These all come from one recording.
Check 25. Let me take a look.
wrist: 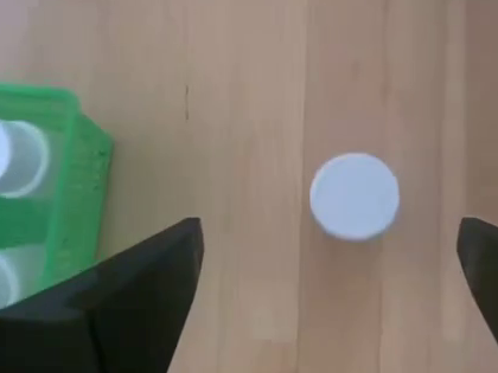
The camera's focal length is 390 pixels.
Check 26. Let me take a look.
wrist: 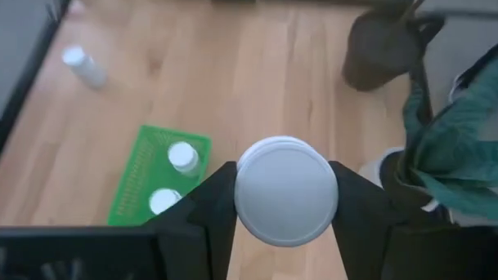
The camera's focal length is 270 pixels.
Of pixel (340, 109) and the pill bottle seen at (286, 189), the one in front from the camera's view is the pill bottle seen at (286, 189).
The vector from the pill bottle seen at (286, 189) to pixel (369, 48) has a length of 0.405 m.
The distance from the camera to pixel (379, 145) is 0.463 m.
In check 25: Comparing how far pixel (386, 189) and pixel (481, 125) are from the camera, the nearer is pixel (386, 189).
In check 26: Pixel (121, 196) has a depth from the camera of 0.381 m.
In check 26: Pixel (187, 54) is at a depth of 0.521 m.
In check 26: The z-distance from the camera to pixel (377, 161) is 0.388 m.
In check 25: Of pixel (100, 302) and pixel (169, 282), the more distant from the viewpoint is pixel (169, 282).
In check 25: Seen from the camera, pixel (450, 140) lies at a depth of 0.217 m.
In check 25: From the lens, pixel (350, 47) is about 0.230 m away.
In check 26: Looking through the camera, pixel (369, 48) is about 0.415 m away.
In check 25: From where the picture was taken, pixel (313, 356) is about 0.228 m away.
